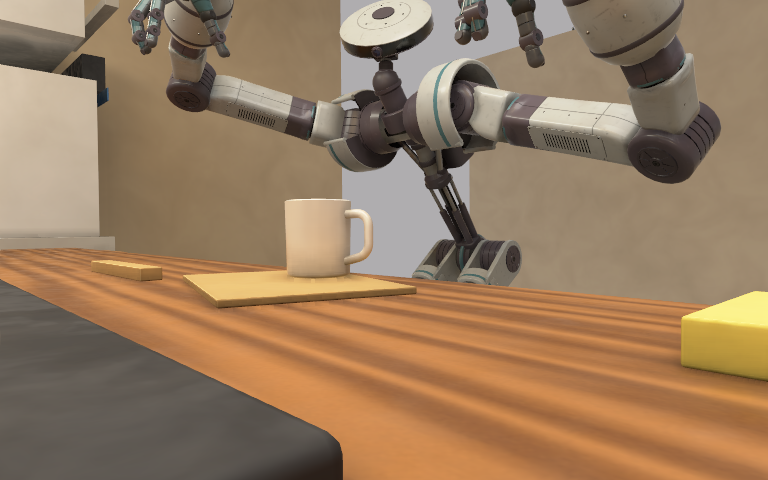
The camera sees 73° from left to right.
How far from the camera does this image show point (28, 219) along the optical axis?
7.118ft

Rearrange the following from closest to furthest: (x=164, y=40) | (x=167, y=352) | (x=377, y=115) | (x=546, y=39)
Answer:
1. (x=167, y=352)
2. (x=377, y=115)
3. (x=164, y=40)
4. (x=546, y=39)

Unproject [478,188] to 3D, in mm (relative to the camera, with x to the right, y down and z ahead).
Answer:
(1147, -625, 6332)

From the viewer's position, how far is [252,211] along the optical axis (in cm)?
385.6

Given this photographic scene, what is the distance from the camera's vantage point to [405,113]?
1321 millimetres

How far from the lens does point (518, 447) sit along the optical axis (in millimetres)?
162

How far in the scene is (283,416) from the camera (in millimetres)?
129

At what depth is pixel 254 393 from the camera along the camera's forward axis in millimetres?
217

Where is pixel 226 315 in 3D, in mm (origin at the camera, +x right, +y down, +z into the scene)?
(-125, 60, 415)

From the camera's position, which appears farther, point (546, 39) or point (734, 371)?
point (546, 39)

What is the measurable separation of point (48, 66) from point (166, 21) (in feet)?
6.405

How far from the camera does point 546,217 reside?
18.621ft

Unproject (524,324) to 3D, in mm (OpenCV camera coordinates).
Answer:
(99, 59, 367)

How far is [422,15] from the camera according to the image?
1.305 metres

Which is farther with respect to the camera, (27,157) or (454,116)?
(27,157)

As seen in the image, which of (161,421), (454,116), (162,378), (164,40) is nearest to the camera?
(161,421)

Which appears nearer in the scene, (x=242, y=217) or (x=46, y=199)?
(x=46, y=199)

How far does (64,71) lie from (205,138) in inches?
39.06

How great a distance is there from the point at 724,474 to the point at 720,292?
5.183m

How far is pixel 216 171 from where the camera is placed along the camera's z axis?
366.2 centimetres

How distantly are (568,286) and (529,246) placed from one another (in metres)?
0.621

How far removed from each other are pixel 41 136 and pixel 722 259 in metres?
4.940

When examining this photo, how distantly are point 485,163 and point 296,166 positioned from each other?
9.457 feet
